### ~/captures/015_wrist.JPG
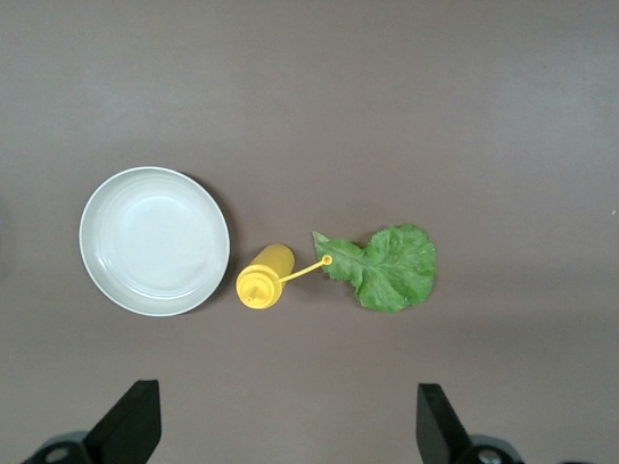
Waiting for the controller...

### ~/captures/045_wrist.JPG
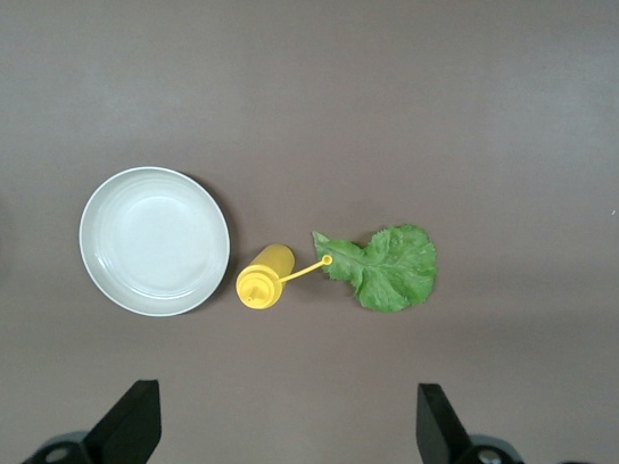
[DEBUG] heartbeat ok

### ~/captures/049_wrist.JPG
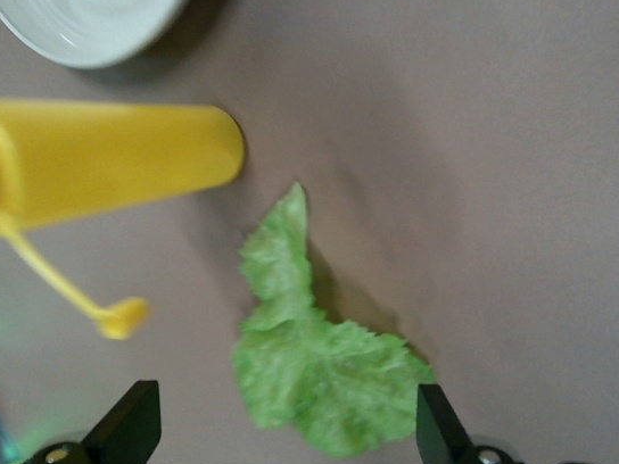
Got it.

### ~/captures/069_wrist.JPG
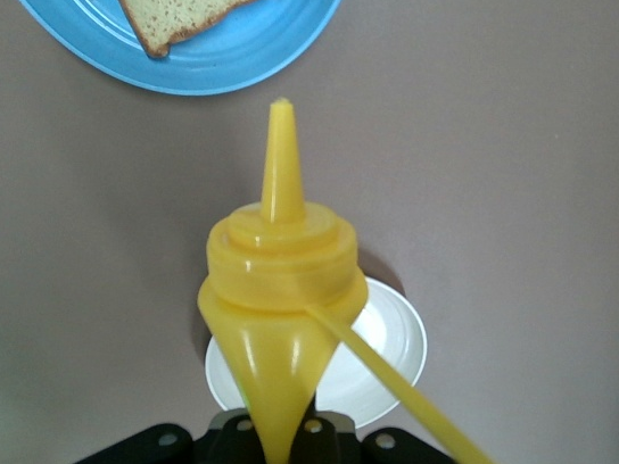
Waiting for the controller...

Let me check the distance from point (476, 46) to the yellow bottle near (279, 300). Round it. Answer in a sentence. The estimated distance from the yellow bottle near (279, 300) to point (476, 46) is 11 inches.
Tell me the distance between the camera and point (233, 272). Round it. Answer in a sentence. Point (233, 272) is at a depth of 4 inches.
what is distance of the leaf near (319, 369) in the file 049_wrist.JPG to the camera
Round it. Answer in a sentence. Seen from the camera, the leaf near (319, 369) in the file 049_wrist.JPG lies at a depth of 10 inches.
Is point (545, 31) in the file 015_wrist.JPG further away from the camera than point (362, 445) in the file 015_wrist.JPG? No
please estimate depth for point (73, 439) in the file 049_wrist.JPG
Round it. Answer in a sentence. In camera coordinates, point (73, 439) in the file 049_wrist.JPG has a depth of 17 inches.
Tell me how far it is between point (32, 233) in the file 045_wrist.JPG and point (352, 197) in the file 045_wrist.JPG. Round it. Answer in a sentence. As the crow flies, point (32, 233) in the file 045_wrist.JPG to point (352, 197) in the file 045_wrist.JPG is 17 inches.
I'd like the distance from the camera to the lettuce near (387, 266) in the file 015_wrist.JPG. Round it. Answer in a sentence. The camera sees the lettuce near (387, 266) in the file 015_wrist.JPG at a depth of 22 inches.
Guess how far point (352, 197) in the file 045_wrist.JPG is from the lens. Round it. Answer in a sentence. Along the camera's viewing axis, point (352, 197) in the file 045_wrist.JPG is 23 inches out.
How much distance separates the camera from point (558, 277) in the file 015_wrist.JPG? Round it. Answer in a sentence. Point (558, 277) in the file 015_wrist.JPG appears at a camera distance of 23 inches.
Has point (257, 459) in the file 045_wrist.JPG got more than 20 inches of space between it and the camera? Yes
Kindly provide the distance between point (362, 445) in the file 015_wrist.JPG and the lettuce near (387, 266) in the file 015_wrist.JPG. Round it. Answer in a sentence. The straight-line distance between point (362, 445) in the file 015_wrist.JPG and the lettuce near (387, 266) in the file 015_wrist.JPG is 11 inches.
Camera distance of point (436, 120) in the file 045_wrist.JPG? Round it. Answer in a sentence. The depth at point (436, 120) in the file 045_wrist.JPG is 22 inches.
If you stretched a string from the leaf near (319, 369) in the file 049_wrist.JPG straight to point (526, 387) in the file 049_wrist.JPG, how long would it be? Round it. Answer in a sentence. A straight line from the leaf near (319, 369) in the file 049_wrist.JPG to point (526, 387) in the file 049_wrist.JPG would be 4 inches long.
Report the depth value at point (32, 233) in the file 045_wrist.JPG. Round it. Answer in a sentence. Point (32, 233) in the file 045_wrist.JPG has a depth from the camera of 24 inches.
